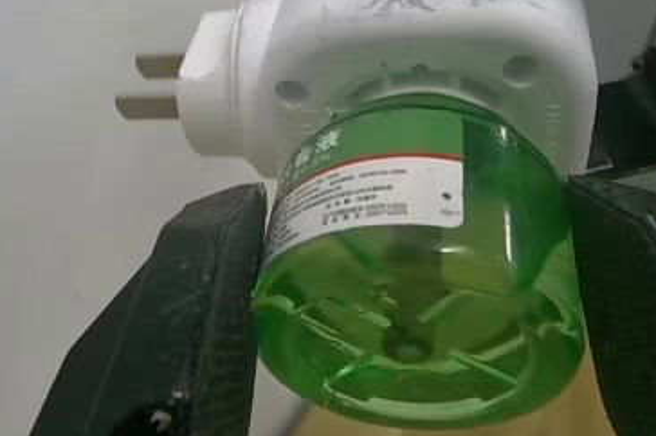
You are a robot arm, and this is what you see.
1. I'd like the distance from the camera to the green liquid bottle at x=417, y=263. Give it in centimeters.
7.8 cm.
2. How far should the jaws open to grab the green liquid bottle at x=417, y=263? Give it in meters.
0.039 m.
